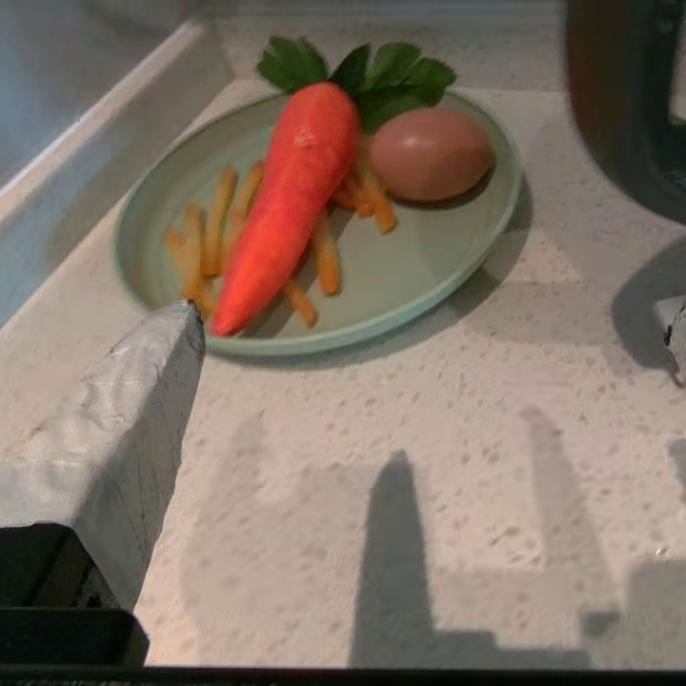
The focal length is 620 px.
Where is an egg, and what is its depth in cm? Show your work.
Location: (430, 151)
Edges: (375, 174), (489, 136)
Size in pixels = sqrt((489 - 375)^2 + (174 - 136)^2) = 120 px
Actual size: about 5.9 cm
Distance from the camera = focal length * actual size / size in pixels = 620 * 5.9 / 120 = 30.5 cm
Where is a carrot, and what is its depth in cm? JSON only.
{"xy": [286, 201], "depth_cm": 28.1}
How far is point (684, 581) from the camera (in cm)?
18.4
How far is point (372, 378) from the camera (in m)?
0.250
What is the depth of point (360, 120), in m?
0.336
